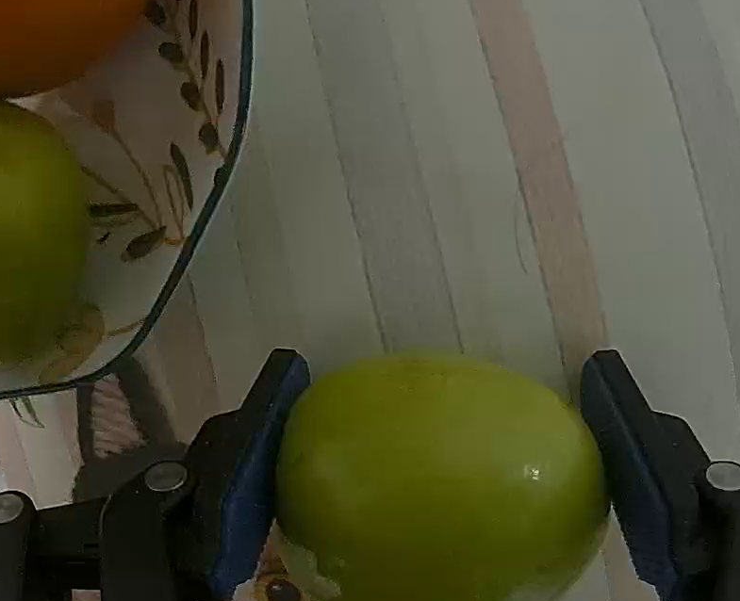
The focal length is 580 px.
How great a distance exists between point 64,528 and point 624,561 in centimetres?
13.1

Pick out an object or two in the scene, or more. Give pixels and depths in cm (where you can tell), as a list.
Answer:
- green apple (440, 491): 9.0 cm
- plate (203, 101)

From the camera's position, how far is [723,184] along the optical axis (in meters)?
0.120

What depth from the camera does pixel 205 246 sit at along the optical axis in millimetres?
146

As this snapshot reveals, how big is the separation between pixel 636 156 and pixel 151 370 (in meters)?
0.137

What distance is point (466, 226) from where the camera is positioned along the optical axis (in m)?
0.134

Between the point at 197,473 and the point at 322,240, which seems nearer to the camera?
the point at 197,473

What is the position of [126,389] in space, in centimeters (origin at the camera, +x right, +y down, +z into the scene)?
(-6.9, 2.7, 15.4)

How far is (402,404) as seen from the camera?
98 mm

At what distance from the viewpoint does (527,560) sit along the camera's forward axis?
88 mm

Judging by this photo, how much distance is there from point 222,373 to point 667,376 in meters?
0.112

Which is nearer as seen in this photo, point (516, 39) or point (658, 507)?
point (658, 507)

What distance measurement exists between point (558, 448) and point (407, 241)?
6.3cm

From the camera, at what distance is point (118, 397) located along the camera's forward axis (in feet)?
0.507

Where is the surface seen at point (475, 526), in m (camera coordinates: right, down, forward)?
(0.016, 0.037, 0.088)

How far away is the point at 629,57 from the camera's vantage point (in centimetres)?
12.2

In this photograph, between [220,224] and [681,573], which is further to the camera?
[220,224]

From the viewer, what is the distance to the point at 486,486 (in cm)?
9.0
